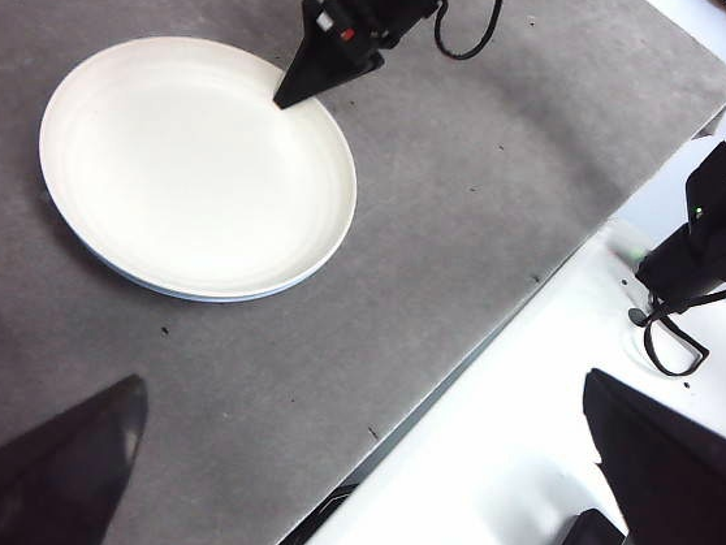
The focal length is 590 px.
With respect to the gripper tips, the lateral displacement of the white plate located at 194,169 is 134 millimeters left.
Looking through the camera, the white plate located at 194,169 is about 453 millimeters away.
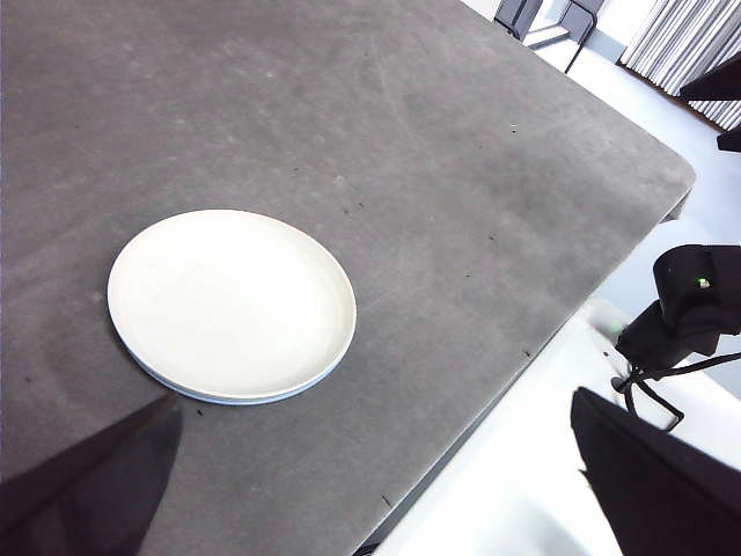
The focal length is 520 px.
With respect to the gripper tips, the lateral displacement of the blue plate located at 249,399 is 102 millimeters left.
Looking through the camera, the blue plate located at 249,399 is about 412 millimeters away.
